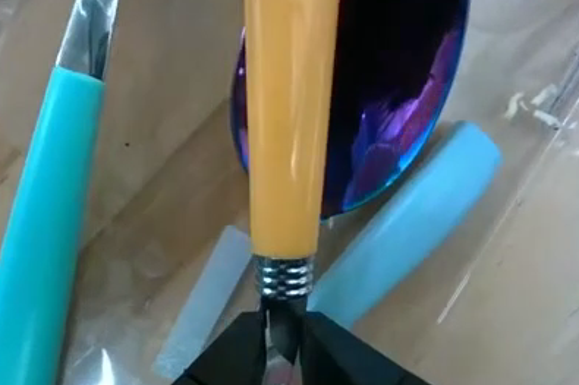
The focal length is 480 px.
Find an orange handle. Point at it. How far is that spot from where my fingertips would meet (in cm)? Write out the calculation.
Where the fingertips would meet: at (284, 330), depth: about 11.0 cm
Orange handle: at (289, 3), depth: about 7.8 cm
Forward = object depth - fingertip depth = 7.8 - 11.0 = -3.2 cm
Right of the fingertips: about -0.2 cm
Down from the fingertips: about -5.9 cm
Straight-line distance = sqrt(forward^2 + right^2 + down^2) = sqrt((-3.2)^2 + (-0.2)^2 + (-5.9)^2) = 6.7 cm
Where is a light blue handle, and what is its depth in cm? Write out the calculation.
Location: (16, 359)
Opposite edges: (2, 246), (75, 262)
Span in the image = sqrt((75 - 2)^2 + (262 - 246)^2) = 75 px
Actual span: about 1.6 cm
Distance from the camera = focal length * actual span / span in the image = 480 * 1.6 / 75 = 10.2 cm
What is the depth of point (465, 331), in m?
0.130
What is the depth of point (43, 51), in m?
0.103
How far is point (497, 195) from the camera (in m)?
0.120
